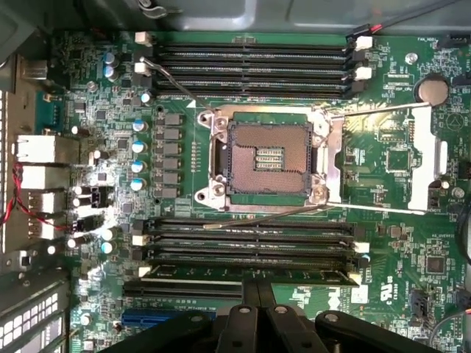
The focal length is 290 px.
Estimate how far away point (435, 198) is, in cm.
15.6
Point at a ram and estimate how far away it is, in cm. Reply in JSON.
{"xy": [185, 276], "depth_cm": 18.3}
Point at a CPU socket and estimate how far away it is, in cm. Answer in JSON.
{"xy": [268, 157], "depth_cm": 20.6}
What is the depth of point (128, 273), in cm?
21.0
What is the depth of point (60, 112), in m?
0.209
